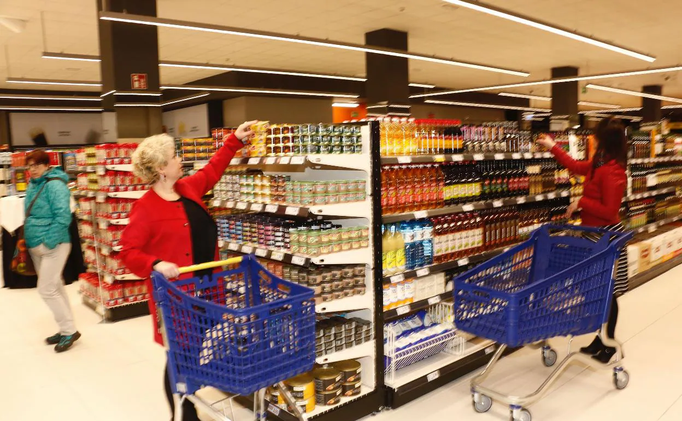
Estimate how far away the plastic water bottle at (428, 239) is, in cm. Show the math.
Opposite edges: (427, 219), (427, 265)
True size ≈ 33.6 cm
Apparent size = 265 - 219 = 46 px
Focal length ≈ 510 px
Depth = focal length * true size / apparent size = 510 * 33.6 / 46 = 372.5 cm
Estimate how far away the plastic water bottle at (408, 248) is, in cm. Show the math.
Opposite edges: (405, 221), (412, 269)
True size ≈ 34.6 cm
Apparent size = sqrt((412 - 405)^2 + (269 - 221)^2) = 49 px
Depth = focal length * true size / apparent size = 510 * 34.6 / 49 = 360.1 cm
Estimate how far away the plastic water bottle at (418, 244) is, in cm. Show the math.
Opposite edges: (418, 220), (418, 267)
True size ≈ 33.9 cm
Apparent size = 267 - 220 = 47 px
Depth = focal length * true size / apparent size = 510 * 33.9 / 47 = 367.9 cm
